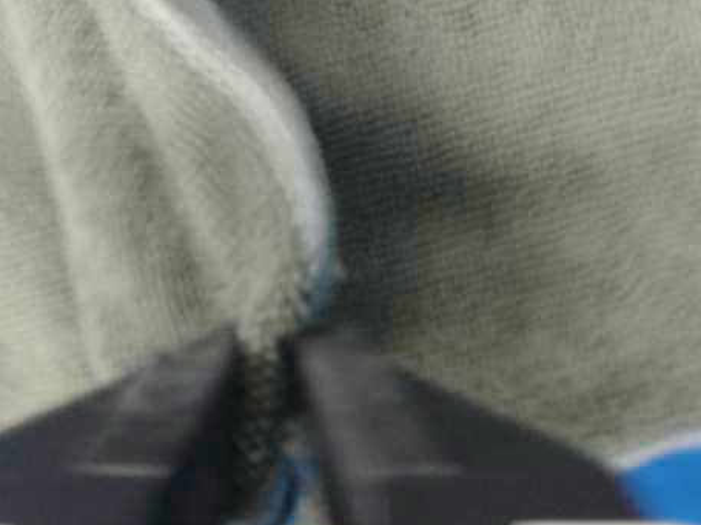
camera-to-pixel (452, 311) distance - 8 inches
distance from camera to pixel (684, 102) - 8 inches
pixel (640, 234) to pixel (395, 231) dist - 2 inches
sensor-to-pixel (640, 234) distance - 8 inches
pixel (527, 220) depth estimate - 8 inches
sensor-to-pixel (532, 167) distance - 8 inches
